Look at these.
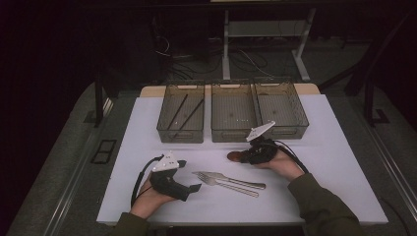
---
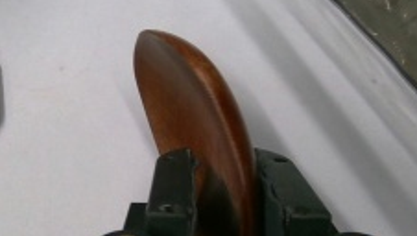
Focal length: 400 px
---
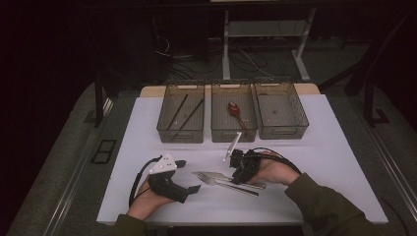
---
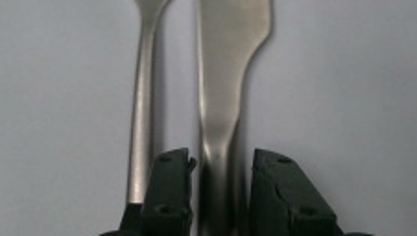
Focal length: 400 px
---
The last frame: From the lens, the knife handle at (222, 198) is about 9 centimetres away.
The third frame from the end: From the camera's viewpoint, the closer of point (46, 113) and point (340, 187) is point (340, 187).
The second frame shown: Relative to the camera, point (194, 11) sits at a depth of 15 centimetres.
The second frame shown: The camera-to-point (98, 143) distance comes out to 12 centimetres.
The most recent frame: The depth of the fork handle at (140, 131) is 11 centimetres.
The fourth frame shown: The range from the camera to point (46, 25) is 12 centimetres.
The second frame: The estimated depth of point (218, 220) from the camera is 8 centimetres.
